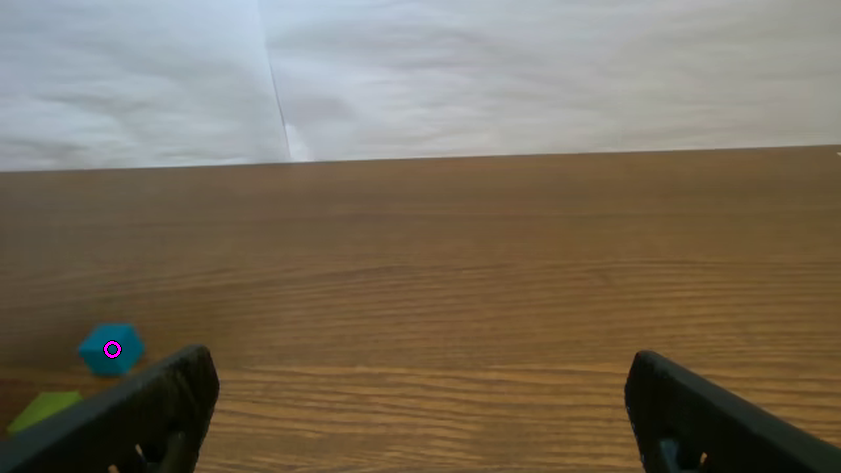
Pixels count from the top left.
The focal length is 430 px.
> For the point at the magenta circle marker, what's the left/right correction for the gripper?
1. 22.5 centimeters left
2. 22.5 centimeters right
1. 22.5 centimeters left
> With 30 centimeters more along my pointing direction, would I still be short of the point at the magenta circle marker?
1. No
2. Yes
1. No
